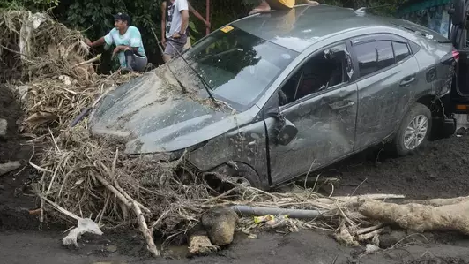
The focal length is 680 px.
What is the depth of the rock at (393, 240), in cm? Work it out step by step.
Edges: (379, 241), (406, 234)
Physical size ≈ 24.2 cm
Size in pixels = sqrt((406 - 379)^2 + (241 - 234)^2) = 28 px
Depth = focal length * physical size / size in pixels = 680 * 24.2 / 28 = 587.7 cm
